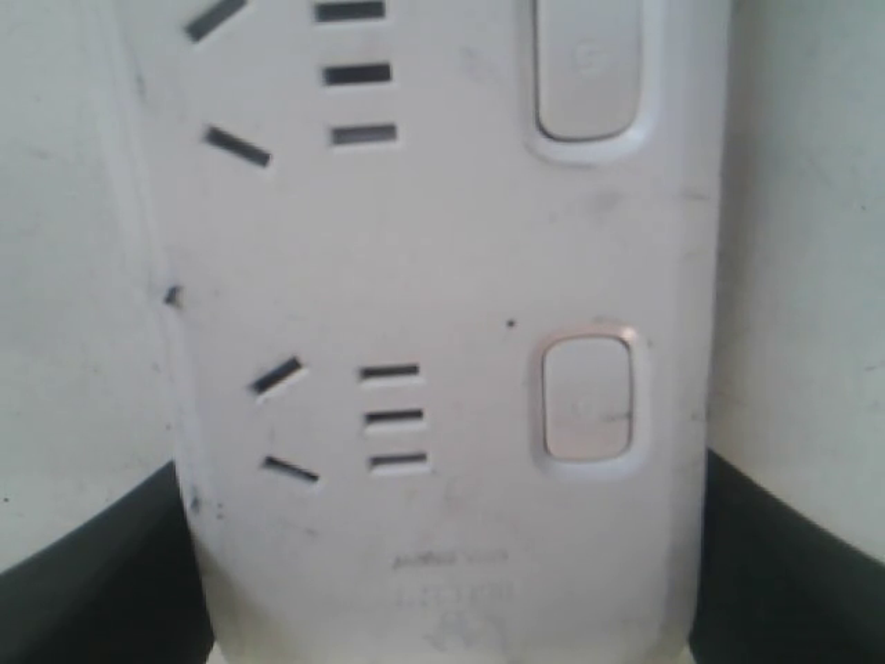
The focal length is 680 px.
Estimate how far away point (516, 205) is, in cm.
6.9
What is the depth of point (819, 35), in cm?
9.8
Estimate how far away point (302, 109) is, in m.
0.065
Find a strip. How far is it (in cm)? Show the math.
Location: (443, 264)
Edge pixels: (156, 332), (712, 332)
Size in pixels = 712 - 156 = 556 px
True size ~ 6.0 cm
Distance = focal length * true size / size in pixels = 680 * 6.0 / 556 = 7.3 cm
